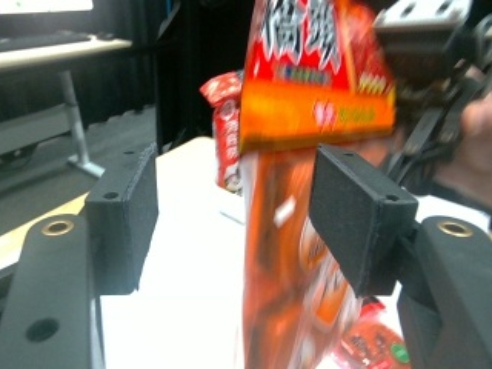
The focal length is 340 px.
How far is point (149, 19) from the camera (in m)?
2.484
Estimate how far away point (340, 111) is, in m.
0.165
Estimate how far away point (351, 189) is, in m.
0.085
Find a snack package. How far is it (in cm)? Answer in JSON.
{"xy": [222, 88], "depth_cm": 42.8}
